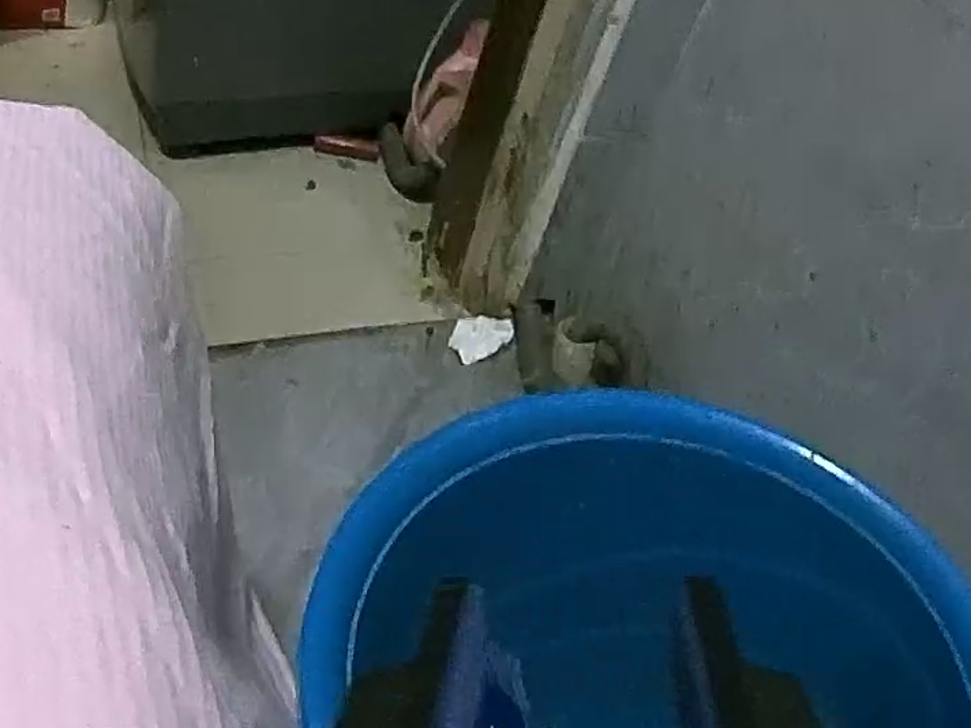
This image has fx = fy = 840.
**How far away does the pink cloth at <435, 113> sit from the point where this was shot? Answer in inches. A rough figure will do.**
About 43 in.

